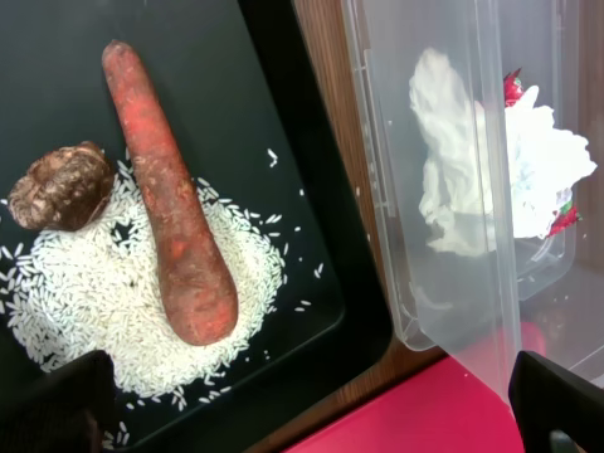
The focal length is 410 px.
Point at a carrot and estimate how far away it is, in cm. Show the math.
Location: (198, 288)
Opposite edges: (114, 42), (214, 341)
Apparent span = sqrt((214 - 114)^2 + (341 - 42)^2) = 315 px
Actual span ≈ 14.5 cm
Distance from the camera = focal length * actual span / apparent span = 410 * 14.5 / 315 = 18.9 cm
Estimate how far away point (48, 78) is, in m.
0.18
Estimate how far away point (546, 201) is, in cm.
28.6
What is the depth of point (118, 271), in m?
0.21
